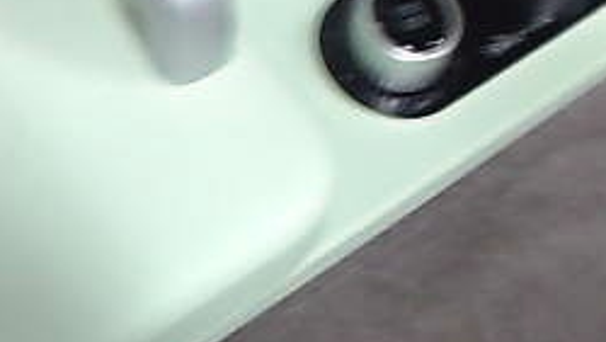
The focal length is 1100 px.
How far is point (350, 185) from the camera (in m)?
0.323
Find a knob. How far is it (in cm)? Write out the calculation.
Position in the image: (403, 18)
Edges: (347, 33), (464, 33)
Apparent size = 464 - 347 = 117 px
Actual size ≈ 3.6 cm
Depth = focal length × actual size / apparent size = 1100 × 3.6 / 117 = 33.8 cm
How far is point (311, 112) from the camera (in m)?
0.331
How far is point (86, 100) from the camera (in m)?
0.282
